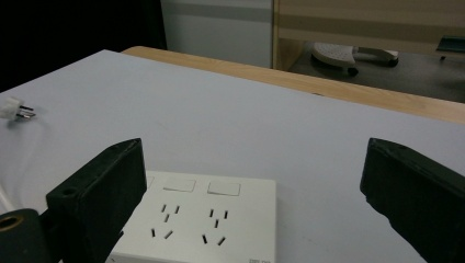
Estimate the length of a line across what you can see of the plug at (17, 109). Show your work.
Real span ≈ 3.1 cm
Endpoints: (17, 99), (17, 118)
Span in pixels = 118 - 99 = 19 px
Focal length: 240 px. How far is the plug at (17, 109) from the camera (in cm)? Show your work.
Distance from the camera = focal length × real span / span in pixels = 240 × 3.1 / 19 = 39.2 cm
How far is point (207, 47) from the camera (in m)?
1.66
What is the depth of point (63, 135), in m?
0.35
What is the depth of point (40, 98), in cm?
44.2
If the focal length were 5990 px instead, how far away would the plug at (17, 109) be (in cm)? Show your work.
Distance from the camera = focal length × real span / span in pixels = 5990 × 3.1 / 19 = 977.3 cm
